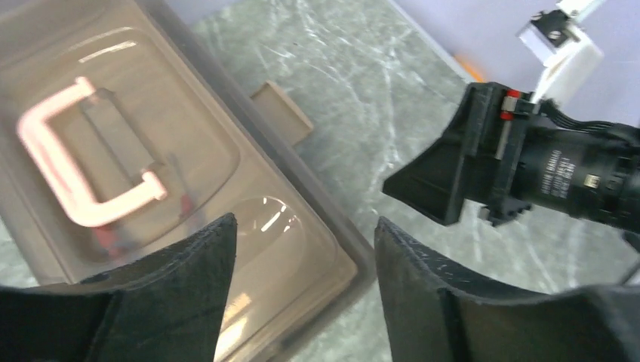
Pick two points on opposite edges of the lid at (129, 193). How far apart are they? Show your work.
Physical size ≈ 17.2 cm
Edges: (37, 277), (226, 107)
Size in the image = √((226 - 37)² + (277 - 107)²) = 254 px
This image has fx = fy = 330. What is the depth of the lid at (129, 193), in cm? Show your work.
Distance from the camera = focal length · physical size / size in the image = 330 · 17.2 / 254 = 22.3 cm
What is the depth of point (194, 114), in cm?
25.4
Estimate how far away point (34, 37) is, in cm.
26.7
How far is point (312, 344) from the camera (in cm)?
39.8
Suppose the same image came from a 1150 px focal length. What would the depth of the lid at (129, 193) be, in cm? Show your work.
Distance from the camera = focal length · physical size / size in the image = 1150 · 17.2 / 254 = 77.9 cm
